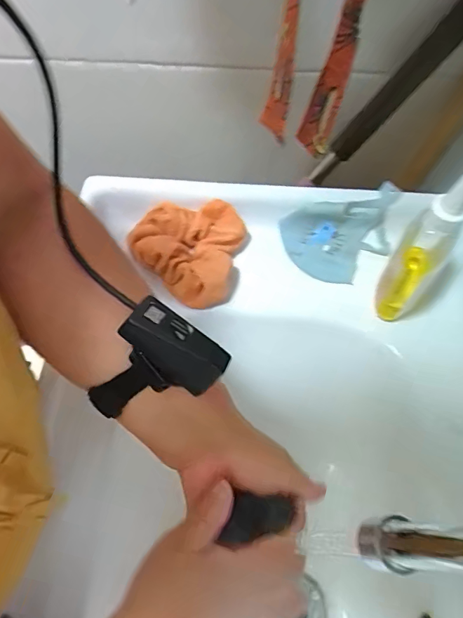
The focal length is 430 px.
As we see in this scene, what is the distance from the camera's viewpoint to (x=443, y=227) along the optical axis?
350 mm

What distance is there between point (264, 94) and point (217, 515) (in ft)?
1.36

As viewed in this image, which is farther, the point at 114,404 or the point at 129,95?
the point at 129,95

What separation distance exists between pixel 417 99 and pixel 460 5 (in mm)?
93

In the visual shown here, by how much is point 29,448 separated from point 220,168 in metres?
0.46

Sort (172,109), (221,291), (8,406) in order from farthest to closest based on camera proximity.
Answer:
(172,109), (221,291), (8,406)

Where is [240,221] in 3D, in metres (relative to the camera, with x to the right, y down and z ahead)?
(0.009, -0.094, 0.464)

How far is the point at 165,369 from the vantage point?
0.930 feet

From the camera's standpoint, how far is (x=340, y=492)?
52.0cm

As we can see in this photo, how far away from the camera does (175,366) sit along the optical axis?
0.923ft

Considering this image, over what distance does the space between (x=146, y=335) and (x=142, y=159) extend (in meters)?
0.46

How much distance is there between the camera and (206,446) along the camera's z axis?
320 millimetres

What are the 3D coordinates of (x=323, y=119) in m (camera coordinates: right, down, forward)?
(0.092, -0.190, 0.433)

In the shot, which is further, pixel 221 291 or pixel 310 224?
pixel 310 224

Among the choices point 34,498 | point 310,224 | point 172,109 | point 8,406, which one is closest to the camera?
point 8,406

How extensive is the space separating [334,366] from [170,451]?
0.23 m

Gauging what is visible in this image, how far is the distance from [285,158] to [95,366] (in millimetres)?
387

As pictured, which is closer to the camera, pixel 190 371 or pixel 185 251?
pixel 190 371

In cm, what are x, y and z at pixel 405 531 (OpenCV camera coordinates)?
(7.6, 9.7, 18.9)

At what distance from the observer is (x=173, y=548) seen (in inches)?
11.65

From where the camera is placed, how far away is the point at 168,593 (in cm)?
28.6

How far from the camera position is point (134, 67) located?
52.9 cm

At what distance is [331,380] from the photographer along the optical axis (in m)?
0.49
